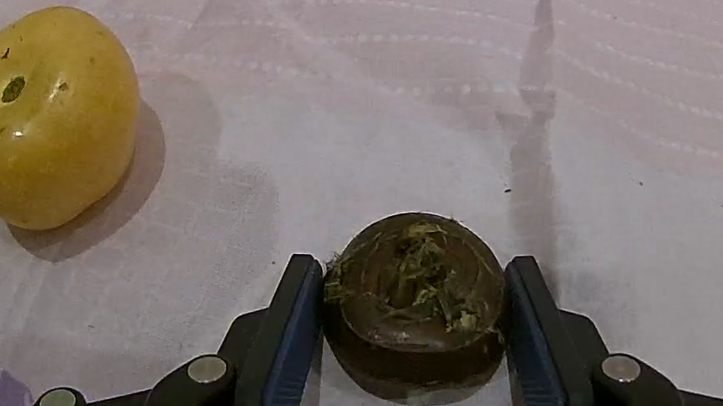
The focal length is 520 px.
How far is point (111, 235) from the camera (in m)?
0.13
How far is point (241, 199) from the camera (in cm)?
14.2
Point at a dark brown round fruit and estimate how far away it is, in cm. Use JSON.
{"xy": [412, 313], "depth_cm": 9.9}
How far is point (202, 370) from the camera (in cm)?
7.6
